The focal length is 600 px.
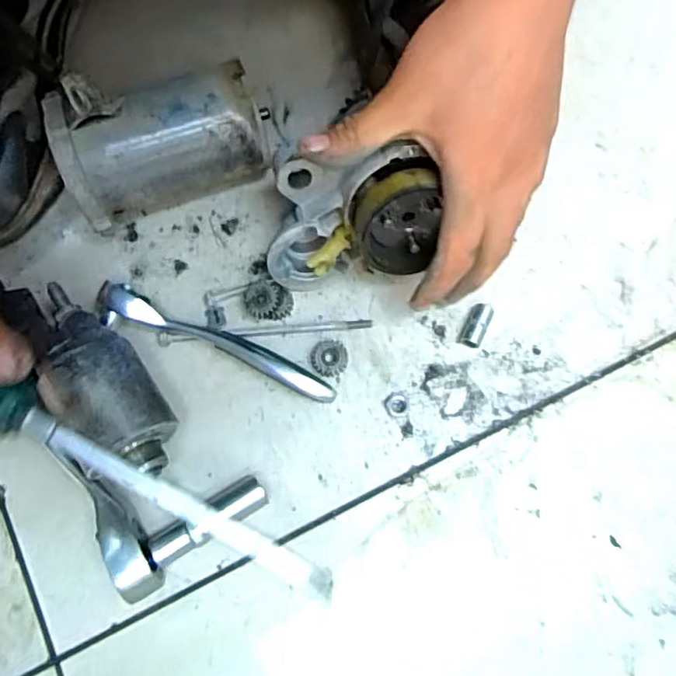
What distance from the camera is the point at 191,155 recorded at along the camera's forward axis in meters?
0.338

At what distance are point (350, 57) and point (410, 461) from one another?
0.913ft

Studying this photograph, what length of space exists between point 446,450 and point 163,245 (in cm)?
21.5

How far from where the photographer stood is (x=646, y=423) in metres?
0.353

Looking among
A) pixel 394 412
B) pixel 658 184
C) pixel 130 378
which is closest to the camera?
pixel 130 378

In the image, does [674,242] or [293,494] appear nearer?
[293,494]

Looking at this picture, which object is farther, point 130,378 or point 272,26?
point 272,26

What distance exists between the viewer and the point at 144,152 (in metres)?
0.332

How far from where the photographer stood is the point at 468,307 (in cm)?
36.7

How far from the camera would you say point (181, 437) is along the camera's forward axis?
0.346m

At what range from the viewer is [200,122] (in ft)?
1.093

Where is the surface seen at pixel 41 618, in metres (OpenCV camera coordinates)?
(-0.156, 0.147, 0.316)

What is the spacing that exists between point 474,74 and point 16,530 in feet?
1.077

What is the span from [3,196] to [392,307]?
0.788 feet

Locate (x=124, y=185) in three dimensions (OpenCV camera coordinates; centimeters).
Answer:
(-12.1, -8.6, 34.0)

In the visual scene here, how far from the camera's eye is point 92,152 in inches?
12.87

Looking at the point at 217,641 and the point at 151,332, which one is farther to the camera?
the point at 151,332

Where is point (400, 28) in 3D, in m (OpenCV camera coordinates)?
(0.038, -0.187, 0.363)

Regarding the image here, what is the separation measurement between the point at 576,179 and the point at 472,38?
17.4 cm

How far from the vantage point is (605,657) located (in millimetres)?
317

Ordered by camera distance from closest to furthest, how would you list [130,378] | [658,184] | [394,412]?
[130,378] → [394,412] → [658,184]

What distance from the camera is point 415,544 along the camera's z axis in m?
0.331

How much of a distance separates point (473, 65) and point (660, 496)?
256 mm
